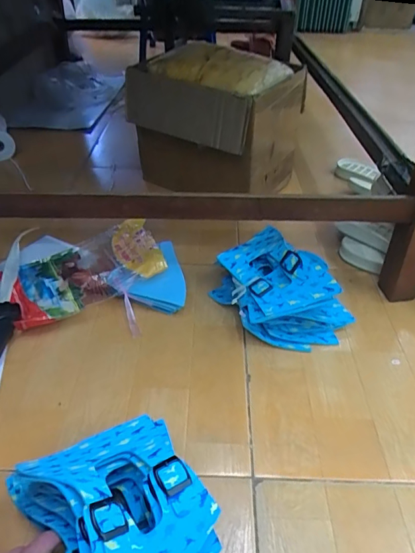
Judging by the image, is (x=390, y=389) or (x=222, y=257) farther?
(x=222, y=257)

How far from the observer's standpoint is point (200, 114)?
85.0cm

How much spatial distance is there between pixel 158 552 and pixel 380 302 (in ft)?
1.770

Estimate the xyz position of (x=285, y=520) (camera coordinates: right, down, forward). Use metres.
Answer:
(0.084, 0.263, 0.460)

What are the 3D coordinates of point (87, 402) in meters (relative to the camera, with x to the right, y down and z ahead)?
(-0.161, 0.168, 0.569)

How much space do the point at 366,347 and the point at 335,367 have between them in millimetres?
74

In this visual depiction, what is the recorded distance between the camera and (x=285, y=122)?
908 millimetres

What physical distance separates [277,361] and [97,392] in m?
0.260

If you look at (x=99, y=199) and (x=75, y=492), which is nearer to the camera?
(x=75, y=492)

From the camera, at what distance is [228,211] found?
25.26 inches

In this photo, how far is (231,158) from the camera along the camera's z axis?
0.854 m

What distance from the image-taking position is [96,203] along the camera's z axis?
60.1 cm

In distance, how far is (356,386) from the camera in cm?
59.6

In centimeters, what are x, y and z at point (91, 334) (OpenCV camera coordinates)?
(-18.0, 9.0, 65.8)

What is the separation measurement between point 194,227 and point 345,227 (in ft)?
0.993

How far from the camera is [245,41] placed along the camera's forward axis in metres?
2.076

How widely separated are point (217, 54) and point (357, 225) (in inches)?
18.71

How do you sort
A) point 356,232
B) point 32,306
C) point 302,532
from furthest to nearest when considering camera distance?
point 356,232 > point 32,306 > point 302,532

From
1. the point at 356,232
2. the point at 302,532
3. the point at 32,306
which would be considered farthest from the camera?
the point at 356,232

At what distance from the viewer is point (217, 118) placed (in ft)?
2.658

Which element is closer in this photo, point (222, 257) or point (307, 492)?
point (307, 492)

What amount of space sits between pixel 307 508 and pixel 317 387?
0.166 meters

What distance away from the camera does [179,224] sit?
2.879ft
